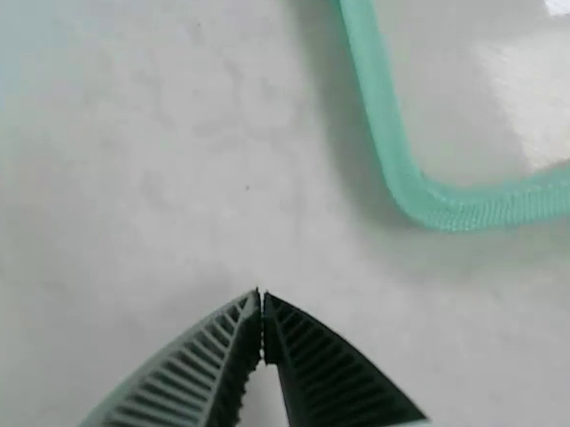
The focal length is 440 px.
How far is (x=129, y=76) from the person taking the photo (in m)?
0.187

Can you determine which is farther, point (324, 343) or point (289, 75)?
point (289, 75)

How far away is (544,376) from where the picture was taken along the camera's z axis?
0.469ft

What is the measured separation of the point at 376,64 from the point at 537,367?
0.390ft

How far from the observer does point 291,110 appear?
17.3 centimetres

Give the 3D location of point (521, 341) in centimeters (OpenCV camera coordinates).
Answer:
(7.9, 4.3, 14.6)

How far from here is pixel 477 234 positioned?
15.4 centimetres

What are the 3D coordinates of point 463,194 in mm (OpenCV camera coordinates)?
(63, -7, 155)

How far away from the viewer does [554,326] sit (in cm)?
14.5

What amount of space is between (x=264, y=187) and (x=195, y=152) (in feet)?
0.106

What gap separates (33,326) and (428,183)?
16.3cm

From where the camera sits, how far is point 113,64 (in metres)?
0.189

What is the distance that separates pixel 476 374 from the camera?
0.147 m

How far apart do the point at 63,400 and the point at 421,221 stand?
0.152 meters

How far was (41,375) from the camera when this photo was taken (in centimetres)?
17.3

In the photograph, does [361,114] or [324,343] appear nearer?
[324,343]

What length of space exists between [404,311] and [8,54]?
0.660ft

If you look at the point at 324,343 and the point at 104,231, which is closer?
the point at 324,343

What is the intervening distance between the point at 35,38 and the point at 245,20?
0.096 metres

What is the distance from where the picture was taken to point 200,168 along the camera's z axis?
0.176 meters

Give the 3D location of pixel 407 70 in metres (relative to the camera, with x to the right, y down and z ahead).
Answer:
(0.045, -0.053, 0.165)
